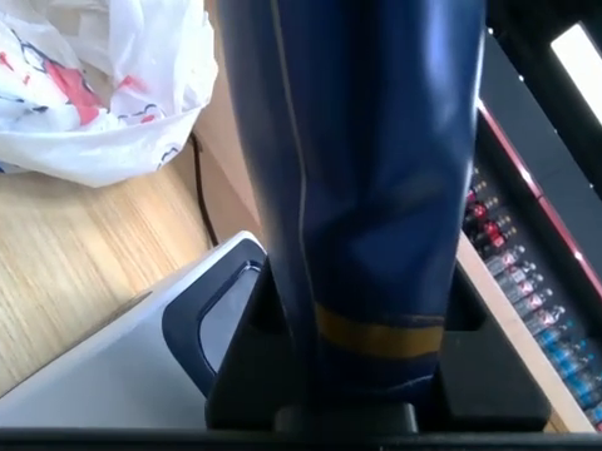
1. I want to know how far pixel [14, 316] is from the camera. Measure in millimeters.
146 mm
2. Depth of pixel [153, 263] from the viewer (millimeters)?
236 mm
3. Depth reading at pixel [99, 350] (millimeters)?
106 mm
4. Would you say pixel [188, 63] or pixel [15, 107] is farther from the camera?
pixel [188, 63]
